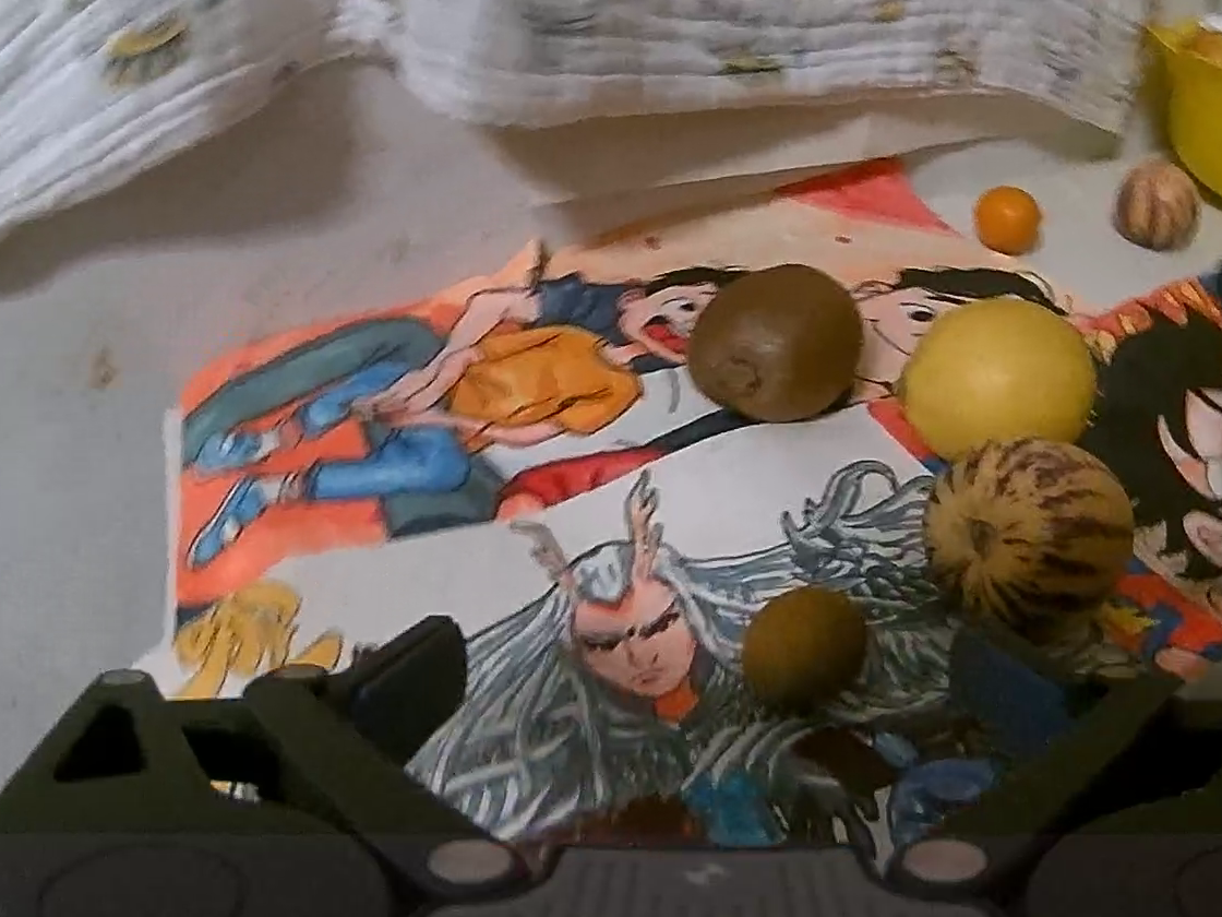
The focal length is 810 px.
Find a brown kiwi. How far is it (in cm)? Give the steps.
Location: (775, 349)
Endpoints: (690, 342), (861, 342)
Span in the image = 861 - 690 = 171 px
Physical span: about 5.8 cm
Depth = focal length * physical span / span in the image = 810 * 5.8 / 171 = 27.5 cm
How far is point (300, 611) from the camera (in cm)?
19.9
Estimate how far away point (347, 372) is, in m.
0.302
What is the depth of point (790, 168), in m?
0.390
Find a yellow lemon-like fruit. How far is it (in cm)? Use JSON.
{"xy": [999, 369], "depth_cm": 22.4}
